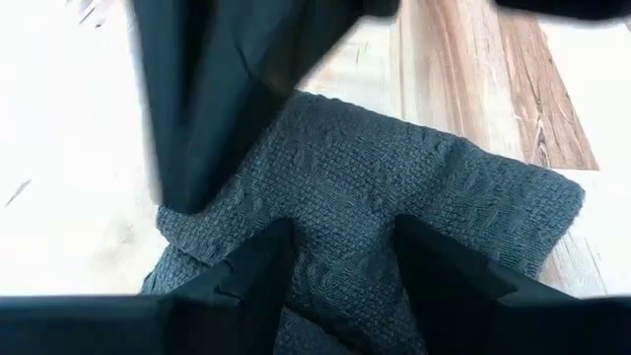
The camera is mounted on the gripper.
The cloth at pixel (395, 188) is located 0.024 m from the end effector's fingertips.
